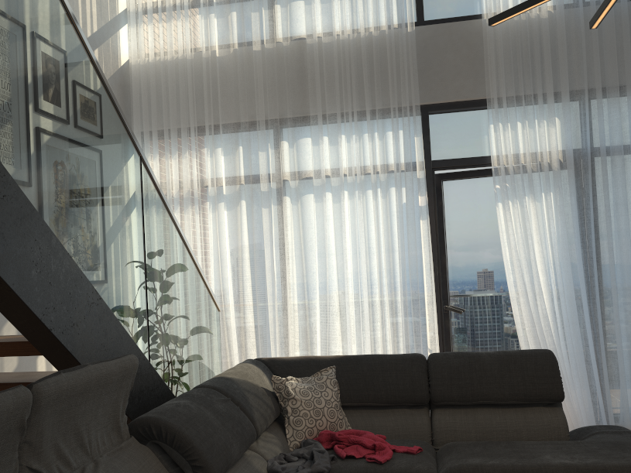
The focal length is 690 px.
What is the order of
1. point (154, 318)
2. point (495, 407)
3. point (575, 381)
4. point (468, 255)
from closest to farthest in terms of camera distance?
point (154, 318), point (495, 407), point (575, 381), point (468, 255)

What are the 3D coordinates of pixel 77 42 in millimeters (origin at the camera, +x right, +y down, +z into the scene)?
(-836, -678, 2390)

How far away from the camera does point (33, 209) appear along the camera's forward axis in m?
1.96

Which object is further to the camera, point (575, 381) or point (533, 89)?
point (533, 89)

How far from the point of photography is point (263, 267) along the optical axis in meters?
5.42

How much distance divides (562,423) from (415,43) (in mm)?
3094

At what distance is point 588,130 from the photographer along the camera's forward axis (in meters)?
5.01

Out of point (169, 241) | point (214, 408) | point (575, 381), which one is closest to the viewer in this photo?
point (214, 408)

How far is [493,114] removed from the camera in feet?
16.7

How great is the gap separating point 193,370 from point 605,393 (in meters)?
3.09

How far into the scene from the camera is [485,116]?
5437 mm

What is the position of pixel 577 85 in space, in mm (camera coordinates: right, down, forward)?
(1869, -1075, 5009)

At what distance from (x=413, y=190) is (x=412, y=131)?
0.46m

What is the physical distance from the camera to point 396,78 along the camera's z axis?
5.27m

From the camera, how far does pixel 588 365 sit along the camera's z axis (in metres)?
4.90

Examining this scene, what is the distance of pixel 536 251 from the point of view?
502 centimetres

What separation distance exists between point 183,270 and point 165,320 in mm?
356

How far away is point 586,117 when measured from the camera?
16.4 ft

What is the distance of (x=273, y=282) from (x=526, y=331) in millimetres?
1874

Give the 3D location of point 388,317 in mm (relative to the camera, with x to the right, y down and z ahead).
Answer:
(545, 605, 5170)

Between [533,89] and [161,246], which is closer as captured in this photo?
[161,246]

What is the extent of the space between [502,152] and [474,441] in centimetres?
250
